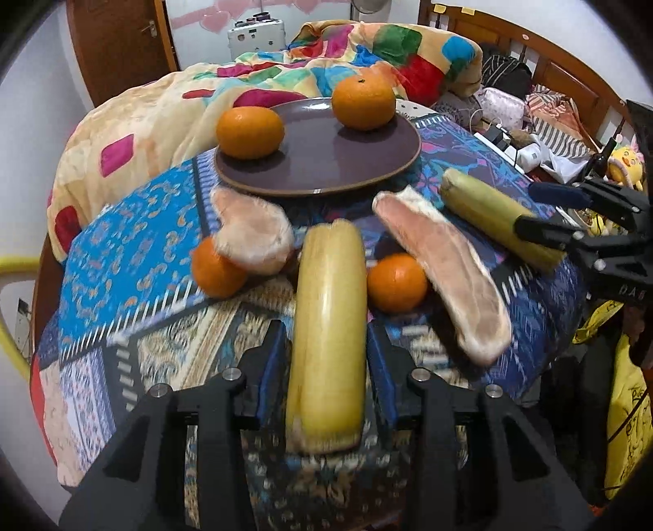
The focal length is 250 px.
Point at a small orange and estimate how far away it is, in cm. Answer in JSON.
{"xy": [398, 284], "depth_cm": 11.7}
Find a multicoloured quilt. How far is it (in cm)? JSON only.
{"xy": [159, 124], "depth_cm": 35.5}
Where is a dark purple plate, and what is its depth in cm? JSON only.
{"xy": [320, 155], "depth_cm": 21.3}
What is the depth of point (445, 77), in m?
0.446
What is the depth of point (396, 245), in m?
0.161
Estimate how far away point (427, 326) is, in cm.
12.9
